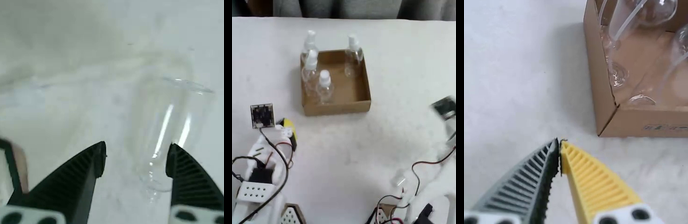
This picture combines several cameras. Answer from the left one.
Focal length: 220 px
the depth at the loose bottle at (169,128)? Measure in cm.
23 cm
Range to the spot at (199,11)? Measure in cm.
20 cm
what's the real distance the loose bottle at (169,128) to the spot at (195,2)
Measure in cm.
12 cm
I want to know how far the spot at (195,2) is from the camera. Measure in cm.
20 cm
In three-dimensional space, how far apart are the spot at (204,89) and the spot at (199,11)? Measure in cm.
7 cm
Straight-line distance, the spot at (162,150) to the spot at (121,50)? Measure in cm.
11 cm
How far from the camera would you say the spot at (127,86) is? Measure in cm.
21 cm
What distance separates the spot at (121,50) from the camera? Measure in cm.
20 cm
